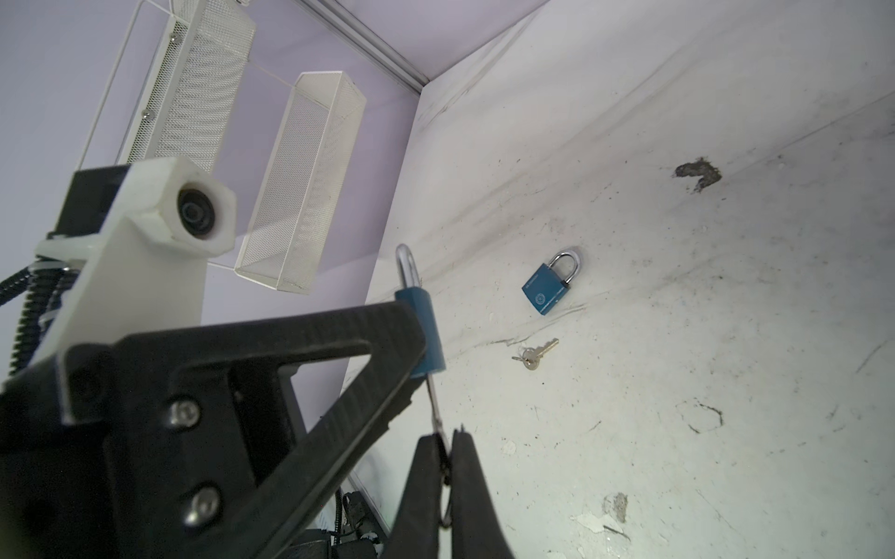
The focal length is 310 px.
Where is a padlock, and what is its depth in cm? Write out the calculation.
Pixel: (545, 288)
Opposite edges: (531, 302), (577, 253)
Size in the image = √((577 − 531)² + (302 − 253)²) = 67 px
Physical size ≈ 6.3 cm
Depth = focal length × physical size ÷ size in the image = 310 × 6.3 ÷ 67 = 29.1 cm
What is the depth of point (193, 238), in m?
0.12
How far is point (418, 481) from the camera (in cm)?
7.3
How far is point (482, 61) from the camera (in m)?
0.53
